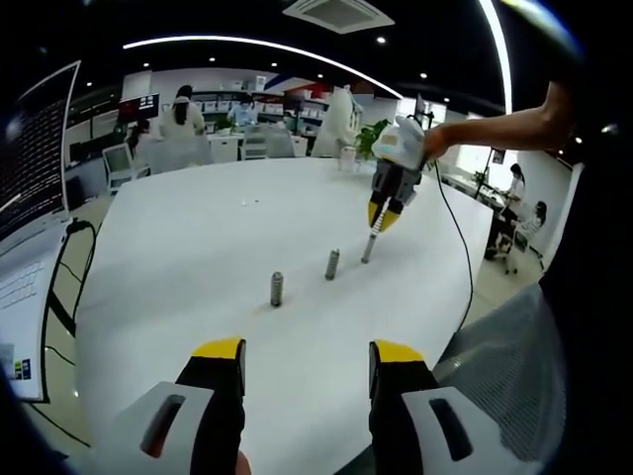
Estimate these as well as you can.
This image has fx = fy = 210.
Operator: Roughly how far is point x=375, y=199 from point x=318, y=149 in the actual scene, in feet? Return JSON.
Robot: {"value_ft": 4.9}
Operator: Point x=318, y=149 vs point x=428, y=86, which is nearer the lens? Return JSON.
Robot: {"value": "point x=318, y=149"}
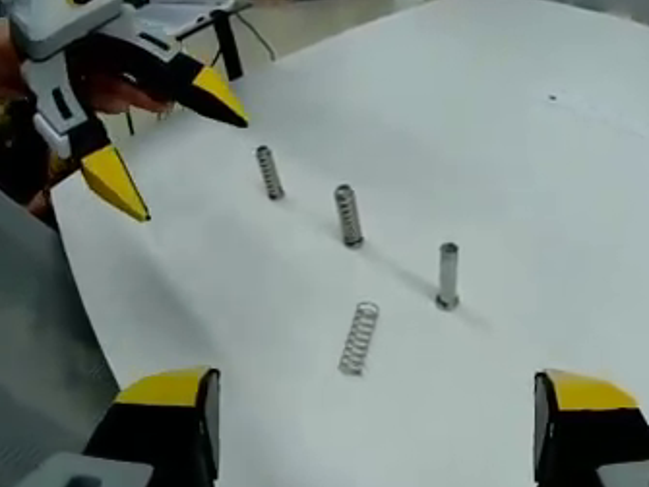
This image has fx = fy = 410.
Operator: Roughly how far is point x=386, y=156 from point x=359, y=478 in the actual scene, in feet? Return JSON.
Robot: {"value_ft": 1.1}
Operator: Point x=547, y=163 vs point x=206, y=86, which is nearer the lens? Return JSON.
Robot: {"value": "point x=206, y=86"}
